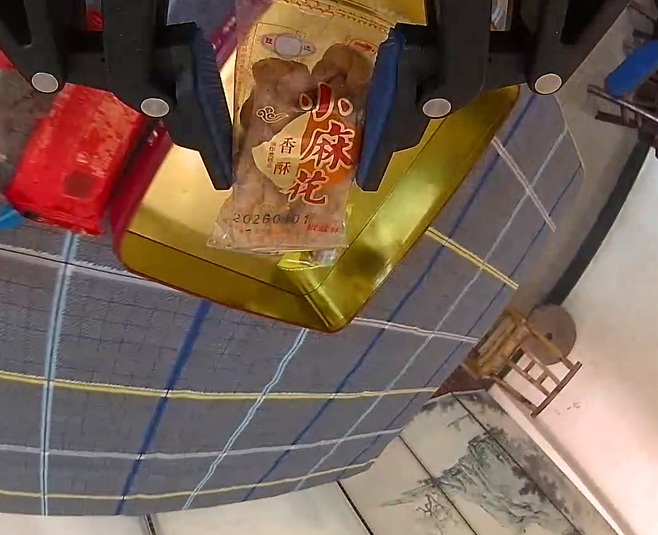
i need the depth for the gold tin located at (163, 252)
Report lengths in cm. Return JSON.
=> {"answer_cm": 20.8}
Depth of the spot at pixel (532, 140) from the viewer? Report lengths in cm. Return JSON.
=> {"answer_cm": 35.9}
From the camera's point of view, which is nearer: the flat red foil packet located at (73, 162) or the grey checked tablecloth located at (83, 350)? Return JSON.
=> {"answer": "flat red foil packet"}
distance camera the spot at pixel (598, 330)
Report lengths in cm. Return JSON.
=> {"answer_cm": 240.0}
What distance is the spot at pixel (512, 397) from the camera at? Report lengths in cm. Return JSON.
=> {"answer_cm": 196.8}
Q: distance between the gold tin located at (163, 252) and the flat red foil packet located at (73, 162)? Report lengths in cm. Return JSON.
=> {"answer_cm": 7.6}
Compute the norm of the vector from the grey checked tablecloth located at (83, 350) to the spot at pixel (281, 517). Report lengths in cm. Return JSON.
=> {"answer_cm": 66.2}
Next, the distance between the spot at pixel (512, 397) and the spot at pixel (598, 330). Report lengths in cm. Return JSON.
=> {"answer_cm": 115.3}
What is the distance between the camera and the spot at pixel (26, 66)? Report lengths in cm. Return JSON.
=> {"answer_cm": 5.2}
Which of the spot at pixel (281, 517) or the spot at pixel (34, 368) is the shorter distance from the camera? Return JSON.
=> {"answer": "spot at pixel (34, 368)"}
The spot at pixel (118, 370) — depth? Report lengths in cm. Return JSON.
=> {"answer_cm": 25.4}
